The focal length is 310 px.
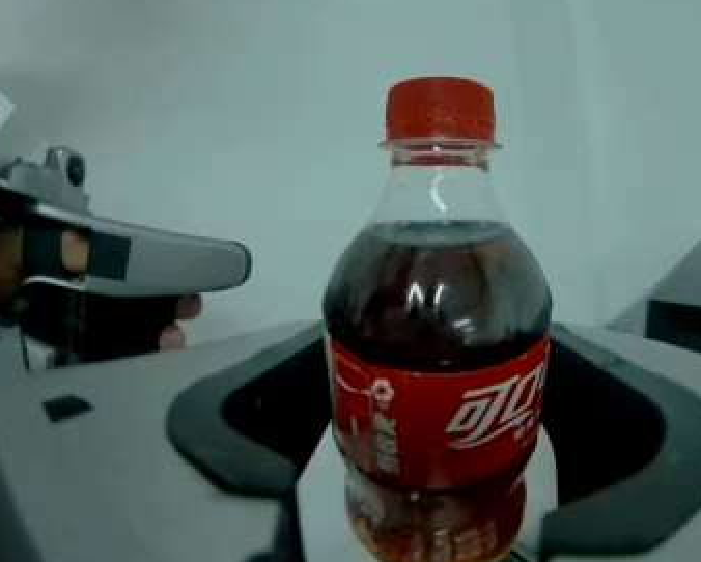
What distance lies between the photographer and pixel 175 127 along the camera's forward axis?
0.348 metres

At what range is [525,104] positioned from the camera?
0.481 m

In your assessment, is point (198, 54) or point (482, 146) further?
point (198, 54)

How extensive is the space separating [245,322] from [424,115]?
0.412 meters

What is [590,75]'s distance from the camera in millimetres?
358

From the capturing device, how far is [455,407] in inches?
2.49

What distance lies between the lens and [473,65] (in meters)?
0.442

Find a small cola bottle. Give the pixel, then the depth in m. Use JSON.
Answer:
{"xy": [434, 341], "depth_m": 0.061}

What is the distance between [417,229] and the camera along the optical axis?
0.067 m

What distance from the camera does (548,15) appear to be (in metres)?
0.371

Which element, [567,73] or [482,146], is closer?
[482,146]

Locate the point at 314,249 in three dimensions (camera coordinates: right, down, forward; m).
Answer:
(-0.050, -0.041, 0.441)

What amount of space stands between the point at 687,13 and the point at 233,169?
74.0cm

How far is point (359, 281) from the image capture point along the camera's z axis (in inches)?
2.83

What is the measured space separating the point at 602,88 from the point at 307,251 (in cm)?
57.8

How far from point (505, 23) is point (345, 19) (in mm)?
363

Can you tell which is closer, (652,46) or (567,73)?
(652,46)

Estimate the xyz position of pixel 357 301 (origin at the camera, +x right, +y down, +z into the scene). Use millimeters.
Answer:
(1, 5, 71)
